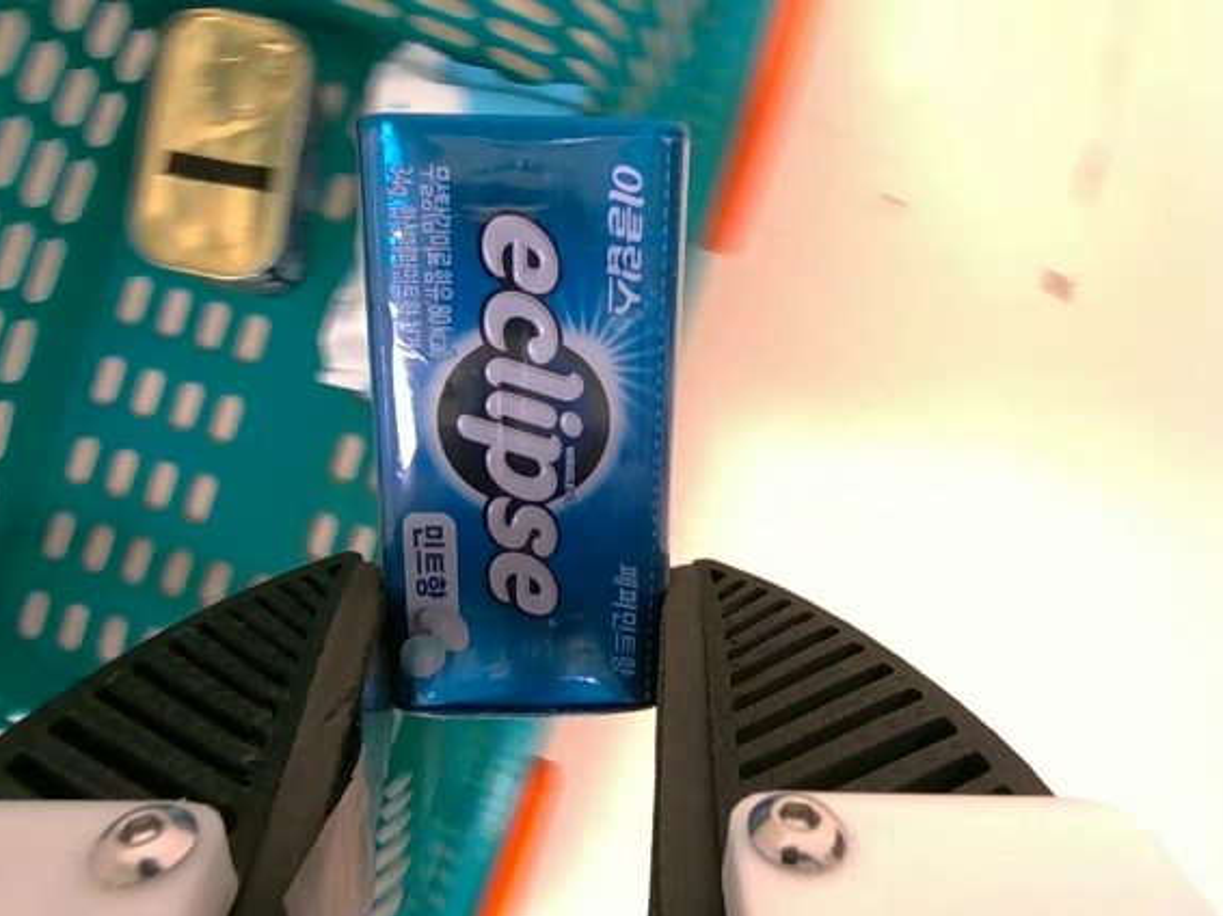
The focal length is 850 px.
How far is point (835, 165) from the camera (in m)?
0.253
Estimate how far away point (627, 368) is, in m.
0.108
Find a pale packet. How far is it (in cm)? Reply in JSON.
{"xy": [461, 85], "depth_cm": 33.4}
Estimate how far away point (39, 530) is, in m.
0.374
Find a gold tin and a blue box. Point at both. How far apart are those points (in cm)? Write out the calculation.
Gold tin: pixel (221, 150), depth ≈ 32.4 cm
Blue box: pixel (526, 398), depth ≈ 10.8 cm
Offset across the image ≈ 18.2 cm
Depth offset = 32.4 − 10.8 = 21.6 cm
Distance = √(offset across the image² + depth offset²) = √(18.2² + 21.6²) = 28.2 cm
